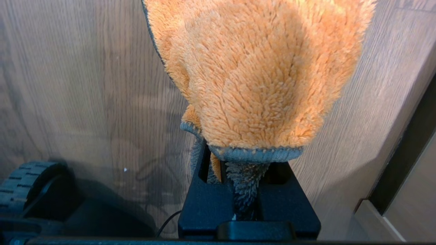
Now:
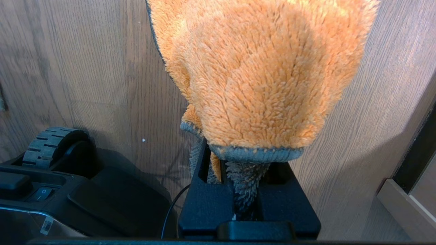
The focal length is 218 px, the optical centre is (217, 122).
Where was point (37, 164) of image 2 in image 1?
[9, 207]
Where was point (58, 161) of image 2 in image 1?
[33, 201]
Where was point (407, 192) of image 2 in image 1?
[381, 214]
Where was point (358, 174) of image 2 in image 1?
[337, 195]
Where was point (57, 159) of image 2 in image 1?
[32, 199]
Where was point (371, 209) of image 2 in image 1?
[349, 226]
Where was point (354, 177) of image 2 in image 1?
[333, 198]
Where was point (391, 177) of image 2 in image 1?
[367, 197]
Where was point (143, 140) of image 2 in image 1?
[125, 169]
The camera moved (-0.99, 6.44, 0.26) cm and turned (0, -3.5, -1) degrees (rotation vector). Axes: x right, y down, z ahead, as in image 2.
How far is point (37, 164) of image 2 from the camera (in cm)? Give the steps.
Match in image 1: (9, 207)
Lens distortion: small
Without the rotation = (9, 207) rotated by (0, 3.5, 1) degrees = (32, 199)
Disparity in y = 199 − 164 = 35 px
Pixels from centre = 199 − 122 = 77 px
Depth = (focal length × move down − pixels from centre × move ahead) / disparity = (218 × 6.44 − 77 × 0.26) / 35 = (1403.92 − 20.02) / 35 = 1383.9 / 35 = 39.5 cm
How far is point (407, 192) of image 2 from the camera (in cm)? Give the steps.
Match in image 1: (381, 214)
Lens distortion: too large to triangulate
Estimated depth ≈ 46.2 cm
